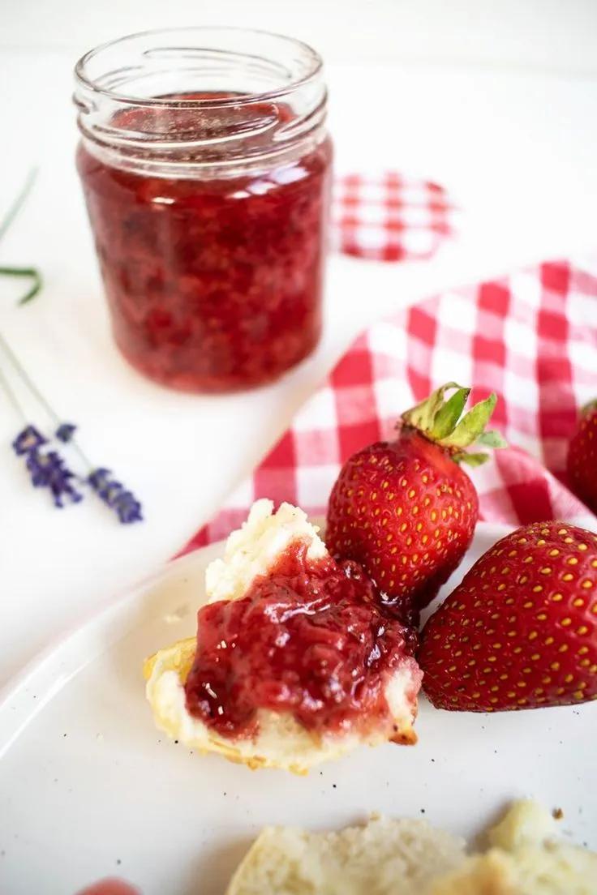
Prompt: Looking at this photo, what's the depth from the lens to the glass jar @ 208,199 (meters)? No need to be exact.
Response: 0.31

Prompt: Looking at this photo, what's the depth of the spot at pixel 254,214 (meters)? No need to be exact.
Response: 0.32

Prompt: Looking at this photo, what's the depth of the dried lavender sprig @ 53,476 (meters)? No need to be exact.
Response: 0.34

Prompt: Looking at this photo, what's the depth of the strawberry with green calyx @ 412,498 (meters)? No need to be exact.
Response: 0.28

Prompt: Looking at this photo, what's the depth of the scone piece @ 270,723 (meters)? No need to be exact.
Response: 0.26

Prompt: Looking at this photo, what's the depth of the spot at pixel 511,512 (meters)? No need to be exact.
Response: 0.33

